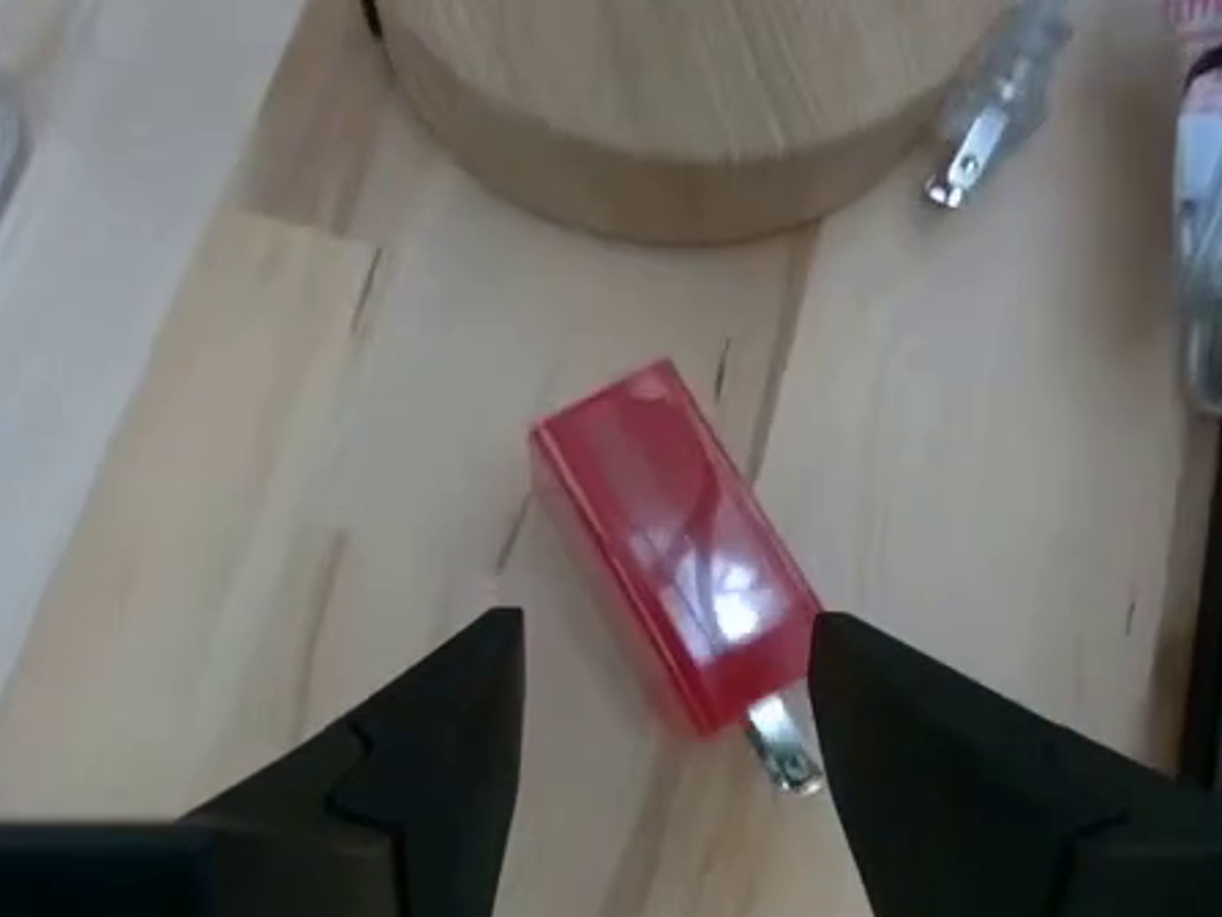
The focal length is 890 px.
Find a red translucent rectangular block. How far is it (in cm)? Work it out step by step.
Position in the image: (645, 492)
Endpoints: (587, 400), (765, 694)
Span in pixels = √((765 - 587)² + (694 - 400)²) = 344 px
Real span ≈ 5.4 cm
Distance = focal length · real span / span in pixels = 890 · 5.4 / 344 = 14.0 cm
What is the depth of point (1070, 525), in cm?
19.2
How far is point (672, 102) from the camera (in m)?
0.18
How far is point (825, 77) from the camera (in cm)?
18.3
